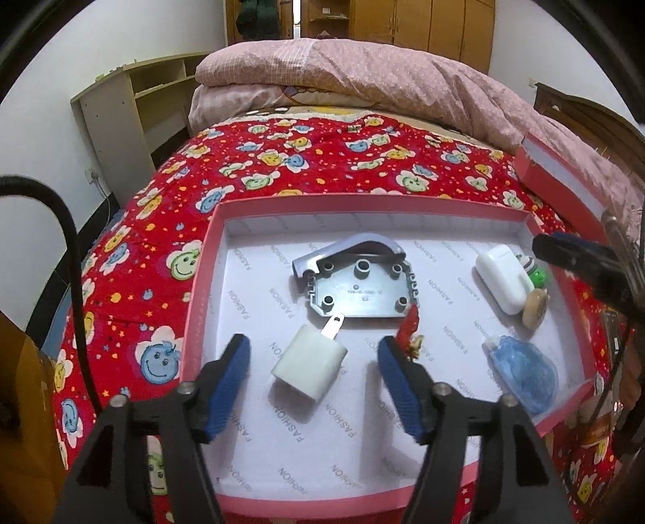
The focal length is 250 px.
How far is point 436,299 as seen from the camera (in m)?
0.15

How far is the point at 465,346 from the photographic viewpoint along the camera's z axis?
5.17 inches

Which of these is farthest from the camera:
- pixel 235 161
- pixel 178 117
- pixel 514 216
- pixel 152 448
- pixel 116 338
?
pixel 178 117

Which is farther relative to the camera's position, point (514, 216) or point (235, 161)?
point (235, 161)

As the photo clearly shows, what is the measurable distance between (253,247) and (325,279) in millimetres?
57

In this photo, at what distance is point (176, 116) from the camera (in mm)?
1376

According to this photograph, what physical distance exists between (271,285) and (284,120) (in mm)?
361

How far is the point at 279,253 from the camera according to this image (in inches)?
6.56

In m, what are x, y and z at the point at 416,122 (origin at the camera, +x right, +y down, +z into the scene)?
(0.253, -0.370, 0.475)

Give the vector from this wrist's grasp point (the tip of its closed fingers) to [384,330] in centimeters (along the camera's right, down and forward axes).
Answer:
(4.3, -0.3, 0.7)

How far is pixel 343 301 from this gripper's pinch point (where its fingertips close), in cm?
3.1

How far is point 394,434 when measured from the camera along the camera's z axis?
0.11 metres

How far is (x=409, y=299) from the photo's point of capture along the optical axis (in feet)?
0.47

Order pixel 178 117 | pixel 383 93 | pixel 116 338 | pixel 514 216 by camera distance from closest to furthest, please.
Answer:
pixel 116 338 < pixel 514 216 < pixel 383 93 < pixel 178 117

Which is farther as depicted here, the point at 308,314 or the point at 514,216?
the point at 514,216

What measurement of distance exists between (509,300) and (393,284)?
3.56 inches

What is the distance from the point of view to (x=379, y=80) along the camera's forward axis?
44.6cm

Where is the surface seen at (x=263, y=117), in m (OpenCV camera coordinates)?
(-0.093, -0.299, 0.393)

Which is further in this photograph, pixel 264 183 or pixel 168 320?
pixel 264 183

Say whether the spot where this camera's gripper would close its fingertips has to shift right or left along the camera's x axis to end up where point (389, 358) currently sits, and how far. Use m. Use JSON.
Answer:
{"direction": "right", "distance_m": 0.035}

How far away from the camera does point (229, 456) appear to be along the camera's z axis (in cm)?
9.8

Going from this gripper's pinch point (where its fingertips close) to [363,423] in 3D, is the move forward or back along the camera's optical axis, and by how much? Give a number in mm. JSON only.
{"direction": "back", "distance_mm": 20}

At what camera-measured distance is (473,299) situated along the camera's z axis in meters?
0.15

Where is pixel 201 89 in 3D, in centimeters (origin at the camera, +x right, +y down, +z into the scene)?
(-31.8, -53.4, 50.6)

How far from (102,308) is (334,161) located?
0.28 meters

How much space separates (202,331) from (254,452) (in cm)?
6.9

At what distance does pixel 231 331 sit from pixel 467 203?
0.636 feet
